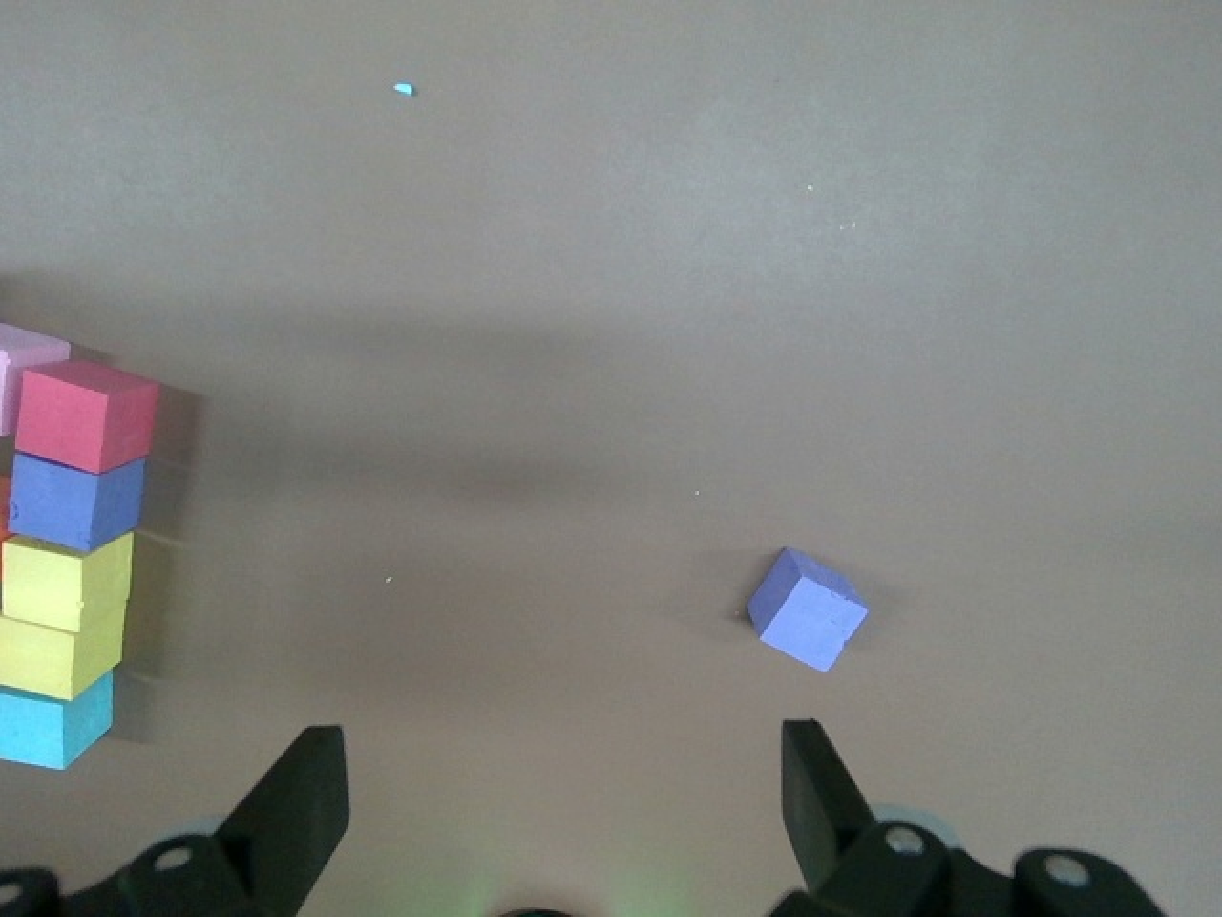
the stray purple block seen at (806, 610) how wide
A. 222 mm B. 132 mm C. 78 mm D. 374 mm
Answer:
C. 78 mm
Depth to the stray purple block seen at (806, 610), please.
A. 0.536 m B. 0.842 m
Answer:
A. 0.536 m
